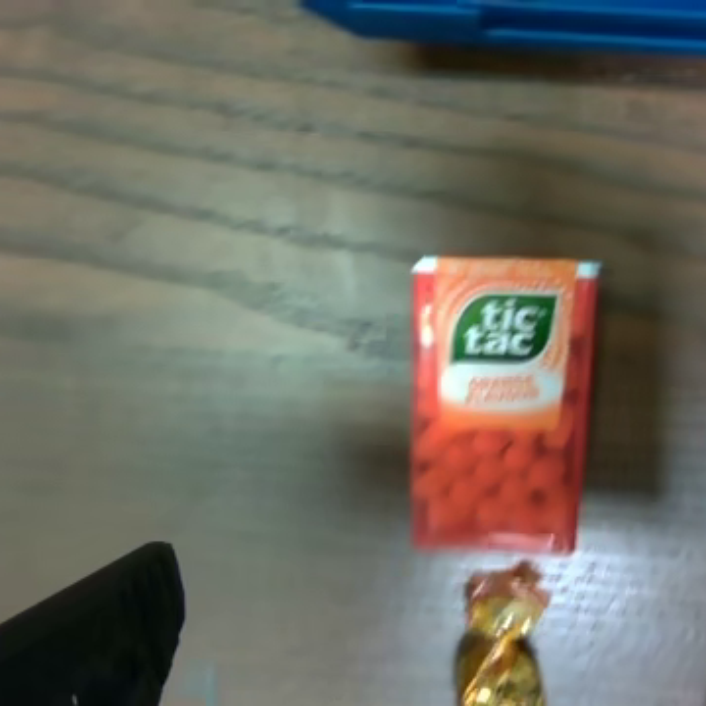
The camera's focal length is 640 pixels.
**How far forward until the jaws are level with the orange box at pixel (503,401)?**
4.5 centimeters

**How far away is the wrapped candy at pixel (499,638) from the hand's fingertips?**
6.5 centimeters

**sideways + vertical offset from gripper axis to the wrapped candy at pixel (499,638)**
right by 1.1 centimeters, down by 5.4 centimeters

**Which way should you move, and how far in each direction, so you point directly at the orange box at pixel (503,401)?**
right by 0.9 centimeters, up by 0.7 centimeters

